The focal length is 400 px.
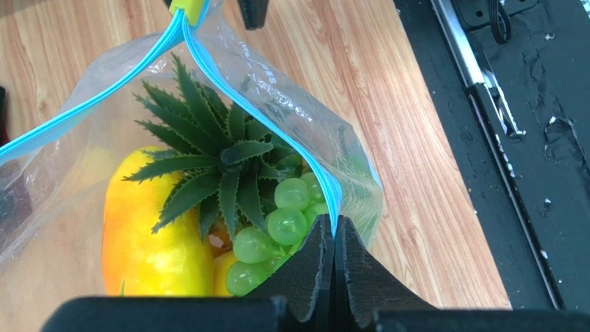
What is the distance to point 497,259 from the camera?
32.3 cm

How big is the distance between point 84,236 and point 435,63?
0.38 meters

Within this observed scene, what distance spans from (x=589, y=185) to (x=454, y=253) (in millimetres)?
127

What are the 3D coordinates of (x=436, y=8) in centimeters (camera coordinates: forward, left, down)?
(37.8, -13.9, -15.4)

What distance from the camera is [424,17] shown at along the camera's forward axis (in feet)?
1.26

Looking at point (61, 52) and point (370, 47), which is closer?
point (370, 47)

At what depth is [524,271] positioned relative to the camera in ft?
1.04

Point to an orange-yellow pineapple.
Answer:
[151,239]

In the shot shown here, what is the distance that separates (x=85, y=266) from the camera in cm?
39.6

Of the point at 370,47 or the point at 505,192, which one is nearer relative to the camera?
the point at 505,192

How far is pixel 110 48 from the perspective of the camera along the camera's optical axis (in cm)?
40.7

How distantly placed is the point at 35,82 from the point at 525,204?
0.50 meters

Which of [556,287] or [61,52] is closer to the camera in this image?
[556,287]

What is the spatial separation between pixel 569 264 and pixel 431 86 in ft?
0.64

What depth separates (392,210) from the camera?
0.34m

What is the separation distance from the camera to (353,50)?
1.237ft

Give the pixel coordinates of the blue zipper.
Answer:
(240, 100)

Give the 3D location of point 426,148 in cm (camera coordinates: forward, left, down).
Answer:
(34.7, -11.8, -1.6)

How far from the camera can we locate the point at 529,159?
12.78 inches
